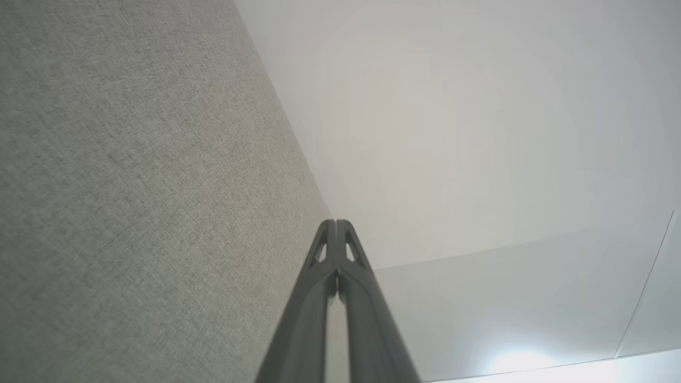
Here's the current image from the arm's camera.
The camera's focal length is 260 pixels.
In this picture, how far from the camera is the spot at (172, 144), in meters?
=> 0.182 meters.
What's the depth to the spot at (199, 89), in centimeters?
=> 22.2 centimeters.
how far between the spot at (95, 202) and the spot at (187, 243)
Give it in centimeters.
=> 5.9 centimeters.
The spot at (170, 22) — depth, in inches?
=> 8.3 inches.
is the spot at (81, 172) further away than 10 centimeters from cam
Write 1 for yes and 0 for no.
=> 1
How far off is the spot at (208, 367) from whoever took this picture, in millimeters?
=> 170 millimeters.
